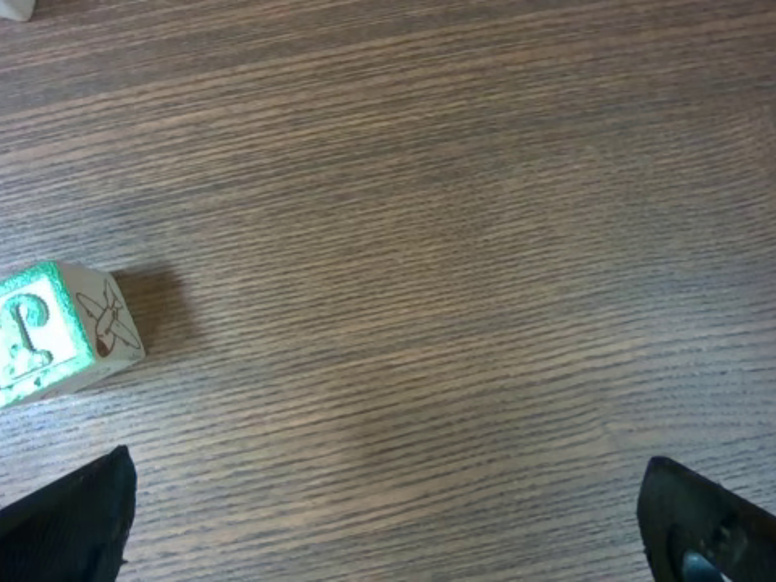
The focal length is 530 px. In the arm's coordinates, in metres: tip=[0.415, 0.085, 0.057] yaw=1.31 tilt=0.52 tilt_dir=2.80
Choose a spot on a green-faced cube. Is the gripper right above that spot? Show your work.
Green-faced cube: pixel (46, 330)
Going straight down, the gripper lands at: (378, 422)
Offset right in the picture ≈ -0.086 m
Offset up in the picture ≈ 0.028 m
Picture right, in the arm's axes = (cos(yaw), sin(yaw)) = (cos(1.31), sin(1.31)) = (0.258, 0.966)
Picture up, in the arm's axes = (-sin(yaw), cos(yaw)) = (-0.966, 0.258)
Move = offset right × picture right + offset up × picture up = -0.086 × (0.258, 0.966) + 0.028 × (-0.966, 0.258) = (-0.049, -0.076) m
Goal = tip + move = (0.415, 0.085) + (-0.049, -0.076) = (0.366, 0.009) m
Length of the move = √((-0.049)² + (-0.076)²) = 0.090 m
Lined up (within 0.02 m)? 0.090 ≥ 0.02, so no
